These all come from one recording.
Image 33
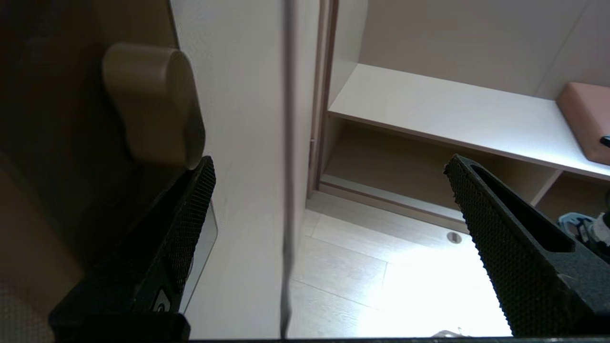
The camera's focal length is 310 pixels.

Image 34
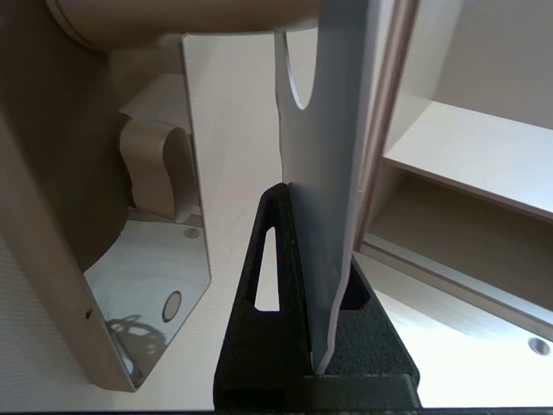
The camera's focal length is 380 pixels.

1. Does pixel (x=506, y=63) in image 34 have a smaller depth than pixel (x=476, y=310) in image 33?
No
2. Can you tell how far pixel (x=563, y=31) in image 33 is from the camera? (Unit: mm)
1100 millimetres
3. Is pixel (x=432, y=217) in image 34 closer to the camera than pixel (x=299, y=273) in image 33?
No
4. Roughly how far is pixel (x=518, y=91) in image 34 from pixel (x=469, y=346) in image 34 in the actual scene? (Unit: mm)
814 millimetres
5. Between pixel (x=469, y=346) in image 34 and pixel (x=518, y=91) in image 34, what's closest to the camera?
Pixel (x=469, y=346) in image 34
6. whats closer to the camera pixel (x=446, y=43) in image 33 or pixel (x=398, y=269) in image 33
Pixel (x=398, y=269) in image 33
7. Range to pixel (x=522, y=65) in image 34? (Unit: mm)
1191 millimetres
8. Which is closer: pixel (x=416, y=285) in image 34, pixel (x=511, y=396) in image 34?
Pixel (x=511, y=396) in image 34
